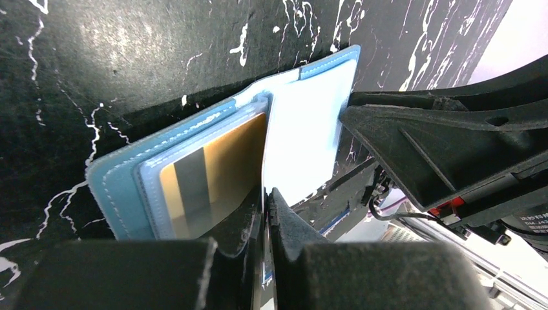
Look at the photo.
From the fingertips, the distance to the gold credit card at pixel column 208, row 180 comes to 4 centimeters.
